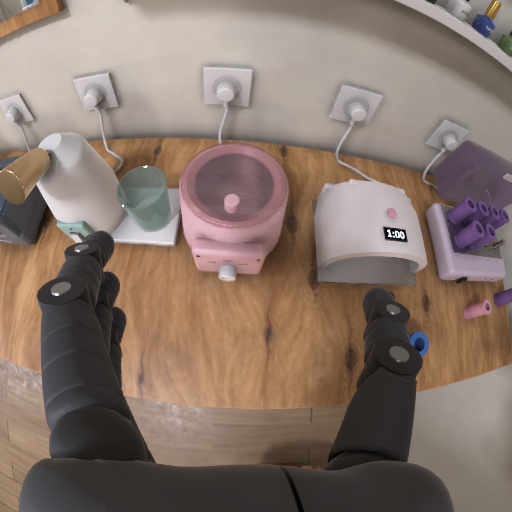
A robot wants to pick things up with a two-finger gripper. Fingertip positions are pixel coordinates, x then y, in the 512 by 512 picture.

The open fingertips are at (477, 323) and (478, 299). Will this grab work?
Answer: Yes

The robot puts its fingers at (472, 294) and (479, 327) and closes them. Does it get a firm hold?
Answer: Yes

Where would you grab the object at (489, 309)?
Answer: [[474, 299], [478, 322]]

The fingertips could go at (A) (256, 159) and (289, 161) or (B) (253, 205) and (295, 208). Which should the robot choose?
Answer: B

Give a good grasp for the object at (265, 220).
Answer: [[256, 206], [293, 209]]

